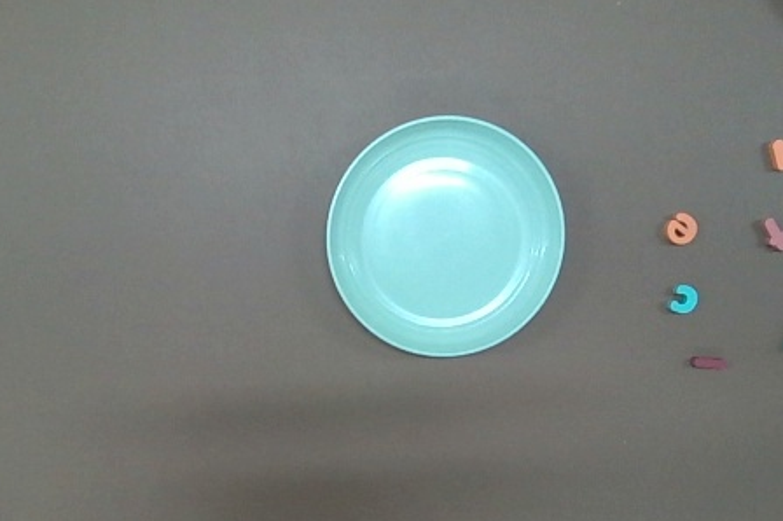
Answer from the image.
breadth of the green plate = 19.5 cm
